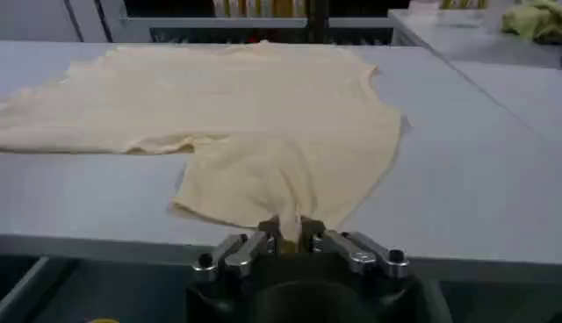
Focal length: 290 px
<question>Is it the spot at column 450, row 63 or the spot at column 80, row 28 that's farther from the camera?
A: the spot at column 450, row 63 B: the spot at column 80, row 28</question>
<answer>B</answer>
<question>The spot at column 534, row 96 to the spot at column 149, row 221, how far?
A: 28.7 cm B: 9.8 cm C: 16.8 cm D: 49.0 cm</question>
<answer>D</answer>
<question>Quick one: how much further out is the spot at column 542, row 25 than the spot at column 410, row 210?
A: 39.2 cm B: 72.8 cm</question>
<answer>A</answer>
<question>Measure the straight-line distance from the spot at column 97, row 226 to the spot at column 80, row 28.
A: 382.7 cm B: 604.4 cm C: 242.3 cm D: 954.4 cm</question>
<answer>C</answer>
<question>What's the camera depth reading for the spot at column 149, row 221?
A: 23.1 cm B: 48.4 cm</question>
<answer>A</answer>
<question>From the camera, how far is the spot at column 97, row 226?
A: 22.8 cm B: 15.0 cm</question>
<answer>A</answer>
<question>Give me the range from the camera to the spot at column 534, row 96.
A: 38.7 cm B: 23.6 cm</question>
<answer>A</answer>
